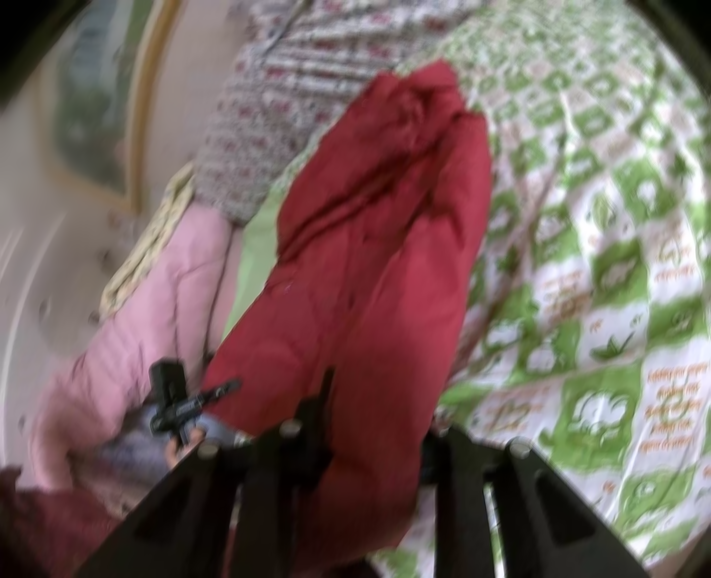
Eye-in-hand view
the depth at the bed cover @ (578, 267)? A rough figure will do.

123 mm

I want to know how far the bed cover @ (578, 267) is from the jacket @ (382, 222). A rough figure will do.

223 mm

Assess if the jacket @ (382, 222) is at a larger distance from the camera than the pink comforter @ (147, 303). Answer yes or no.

no

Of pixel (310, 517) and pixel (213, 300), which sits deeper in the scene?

pixel (213, 300)

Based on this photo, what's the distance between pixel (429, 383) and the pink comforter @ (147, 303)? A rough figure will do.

882 mm

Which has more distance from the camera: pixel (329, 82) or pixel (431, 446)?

pixel (329, 82)

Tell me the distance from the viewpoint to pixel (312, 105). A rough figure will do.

537 mm

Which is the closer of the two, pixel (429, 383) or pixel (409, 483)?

pixel (409, 483)

